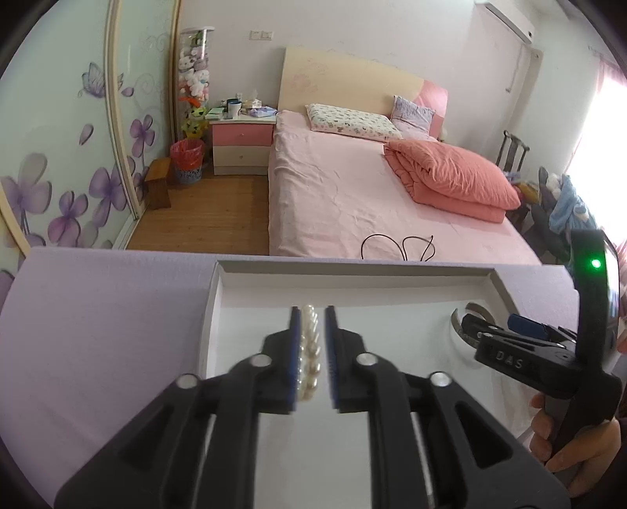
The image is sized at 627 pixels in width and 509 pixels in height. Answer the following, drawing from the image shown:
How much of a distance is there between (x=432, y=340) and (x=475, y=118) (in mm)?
2749

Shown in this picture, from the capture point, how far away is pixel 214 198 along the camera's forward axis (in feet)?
4.846

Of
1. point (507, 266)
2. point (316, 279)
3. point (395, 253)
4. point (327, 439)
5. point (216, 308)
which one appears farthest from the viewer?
point (395, 253)

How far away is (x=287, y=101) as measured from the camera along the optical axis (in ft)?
5.153

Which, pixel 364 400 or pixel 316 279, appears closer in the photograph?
pixel 364 400

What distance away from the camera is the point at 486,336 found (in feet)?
0.394

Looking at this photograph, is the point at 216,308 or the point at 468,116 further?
the point at 468,116

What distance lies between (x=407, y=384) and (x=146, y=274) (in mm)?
241

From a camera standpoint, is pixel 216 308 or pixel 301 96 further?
pixel 301 96

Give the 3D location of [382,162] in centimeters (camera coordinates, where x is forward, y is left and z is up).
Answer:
(125.1, -39.2, 52.8)

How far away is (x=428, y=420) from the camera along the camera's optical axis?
0.051 m

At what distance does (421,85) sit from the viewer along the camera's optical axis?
1538 millimetres

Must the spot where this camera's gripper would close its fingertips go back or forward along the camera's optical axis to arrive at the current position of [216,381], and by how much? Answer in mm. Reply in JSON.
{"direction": "back", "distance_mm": 63}

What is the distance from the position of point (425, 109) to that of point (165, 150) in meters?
2.181

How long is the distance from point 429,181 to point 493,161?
2.106 m

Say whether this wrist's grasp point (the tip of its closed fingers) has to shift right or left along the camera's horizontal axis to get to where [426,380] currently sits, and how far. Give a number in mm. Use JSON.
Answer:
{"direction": "right", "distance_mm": 36}

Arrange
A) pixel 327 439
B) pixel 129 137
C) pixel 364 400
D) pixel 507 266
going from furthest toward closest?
pixel 129 137 > pixel 507 266 > pixel 327 439 > pixel 364 400

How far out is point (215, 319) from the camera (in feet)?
0.562

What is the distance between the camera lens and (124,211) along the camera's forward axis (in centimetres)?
108.0

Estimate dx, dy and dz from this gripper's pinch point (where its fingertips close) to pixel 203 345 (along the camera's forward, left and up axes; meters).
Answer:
(0.014, 0.075, -0.027)

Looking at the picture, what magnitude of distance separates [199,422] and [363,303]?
0.618 ft

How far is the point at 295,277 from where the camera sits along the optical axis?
8.27 inches

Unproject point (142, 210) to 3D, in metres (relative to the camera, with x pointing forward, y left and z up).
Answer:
(1.275, 1.117, 0.300)

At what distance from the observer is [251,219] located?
1.388 m

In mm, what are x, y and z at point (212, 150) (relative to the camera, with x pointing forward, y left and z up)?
(1631, 784, 822)

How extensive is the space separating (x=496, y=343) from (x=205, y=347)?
0.645ft

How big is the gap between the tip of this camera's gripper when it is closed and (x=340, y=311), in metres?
0.086
